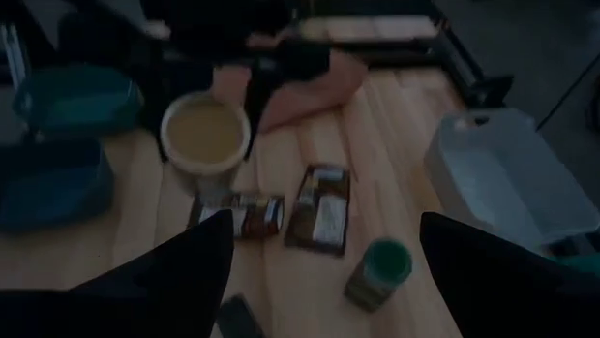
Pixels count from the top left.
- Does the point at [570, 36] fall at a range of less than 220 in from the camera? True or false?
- true
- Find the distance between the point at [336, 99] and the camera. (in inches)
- 20.8 in
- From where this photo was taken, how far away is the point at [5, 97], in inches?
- 20.8 in
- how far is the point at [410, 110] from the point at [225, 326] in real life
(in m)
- 0.461 m
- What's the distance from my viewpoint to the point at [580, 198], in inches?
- 15.0 in
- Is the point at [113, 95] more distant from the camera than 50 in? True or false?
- false
